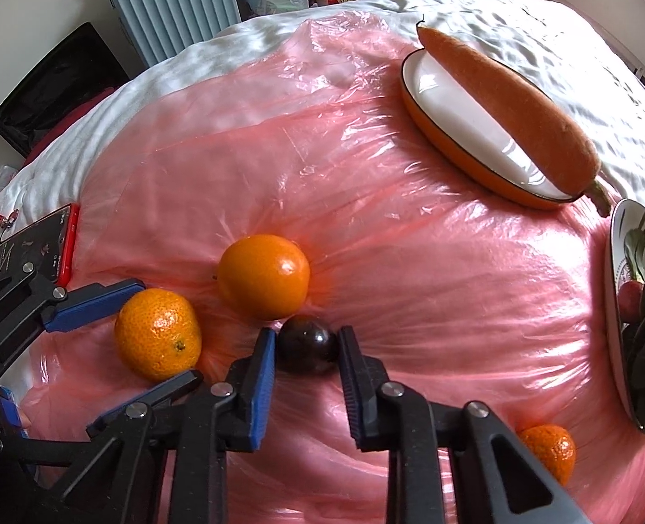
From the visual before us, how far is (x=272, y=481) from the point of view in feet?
0.314

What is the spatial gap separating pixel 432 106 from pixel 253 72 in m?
0.133

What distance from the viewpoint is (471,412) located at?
0.208ft

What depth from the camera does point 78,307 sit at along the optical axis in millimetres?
95

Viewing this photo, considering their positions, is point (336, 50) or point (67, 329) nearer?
point (67, 329)

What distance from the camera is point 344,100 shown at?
0.163 meters

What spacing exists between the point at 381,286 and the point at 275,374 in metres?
0.061

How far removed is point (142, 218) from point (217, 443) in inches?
5.22

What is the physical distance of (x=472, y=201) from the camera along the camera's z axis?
5.56 inches

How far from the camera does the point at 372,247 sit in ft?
0.436

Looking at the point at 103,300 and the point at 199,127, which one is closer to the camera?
the point at 103,300

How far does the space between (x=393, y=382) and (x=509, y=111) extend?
18.7cm

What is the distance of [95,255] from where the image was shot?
0.453ft

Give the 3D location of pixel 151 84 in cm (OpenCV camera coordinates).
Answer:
(-15.4, -16.5, 18.9)

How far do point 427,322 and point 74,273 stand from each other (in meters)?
0.223

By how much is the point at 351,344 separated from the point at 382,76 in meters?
0.188

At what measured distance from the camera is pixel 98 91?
78.0 centimetres

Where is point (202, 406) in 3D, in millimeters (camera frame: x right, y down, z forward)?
(-33, 40, 66)

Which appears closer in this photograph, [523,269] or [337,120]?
[523,269]

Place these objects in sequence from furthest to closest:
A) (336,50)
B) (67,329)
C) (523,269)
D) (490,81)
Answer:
(336,50) → (490,81) → (523,269) → (67,329)

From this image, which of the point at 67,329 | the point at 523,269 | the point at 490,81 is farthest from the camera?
the point at 490,81

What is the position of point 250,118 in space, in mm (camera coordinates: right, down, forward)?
(-43, -87, 153)

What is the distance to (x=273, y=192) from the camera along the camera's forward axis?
139 mm
